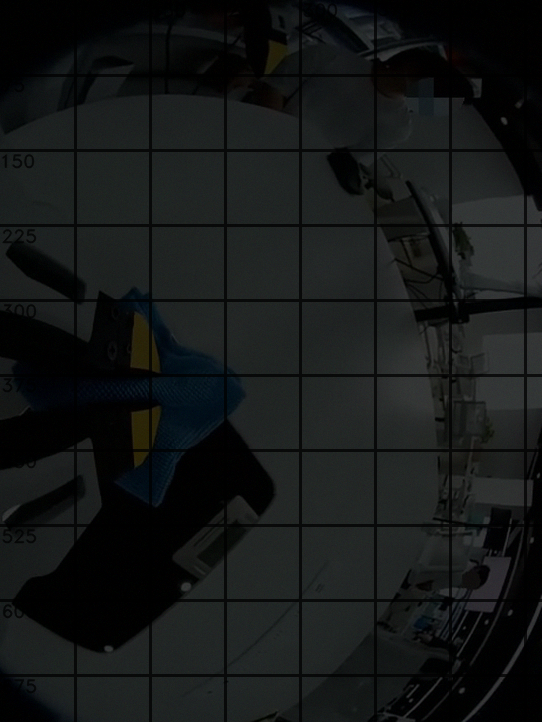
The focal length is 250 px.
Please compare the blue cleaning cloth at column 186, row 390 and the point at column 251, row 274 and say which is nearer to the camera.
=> The blue cleaning cloth at column 186, row 390, by the look of it.
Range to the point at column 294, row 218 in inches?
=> Approximately 9.4 inches.
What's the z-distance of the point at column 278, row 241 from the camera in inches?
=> The depth is 8.5 inches.
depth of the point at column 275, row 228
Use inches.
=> Estimated at 8.6 inches.
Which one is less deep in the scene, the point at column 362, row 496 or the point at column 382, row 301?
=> The point at column 362, row 496, I think.
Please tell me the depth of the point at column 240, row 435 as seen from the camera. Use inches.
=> Close to 6.6 inches.
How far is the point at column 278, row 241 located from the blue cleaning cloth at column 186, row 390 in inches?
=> Just about 6.7 inches.
